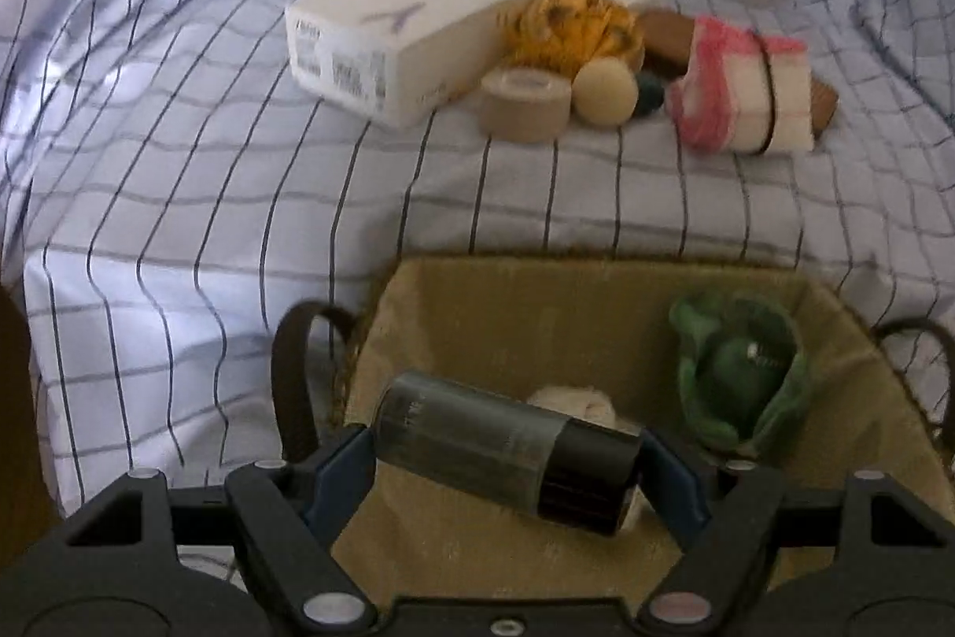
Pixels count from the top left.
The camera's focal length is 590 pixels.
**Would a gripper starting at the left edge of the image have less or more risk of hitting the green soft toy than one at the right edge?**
less

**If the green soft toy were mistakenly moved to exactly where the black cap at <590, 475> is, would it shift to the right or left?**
left

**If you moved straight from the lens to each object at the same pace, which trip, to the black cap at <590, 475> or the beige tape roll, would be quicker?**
the black cap

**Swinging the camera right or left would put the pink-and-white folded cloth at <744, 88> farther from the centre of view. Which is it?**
left

